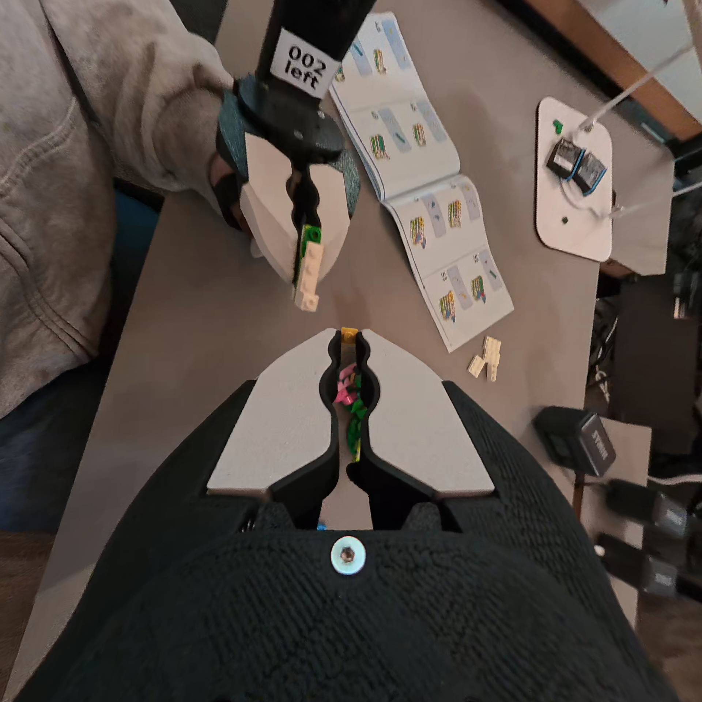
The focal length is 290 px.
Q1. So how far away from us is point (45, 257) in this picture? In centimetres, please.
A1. 24.3 centimetres.

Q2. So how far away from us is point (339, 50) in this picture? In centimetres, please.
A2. 18.0 centimetres.

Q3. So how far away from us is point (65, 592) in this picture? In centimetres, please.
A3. 22.4 centimetres.

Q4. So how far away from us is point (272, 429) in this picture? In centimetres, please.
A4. 7.8 centimetres.

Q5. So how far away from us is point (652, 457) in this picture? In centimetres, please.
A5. 165.6 centimetres.

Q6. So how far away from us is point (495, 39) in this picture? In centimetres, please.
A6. 40.9 centimetres.

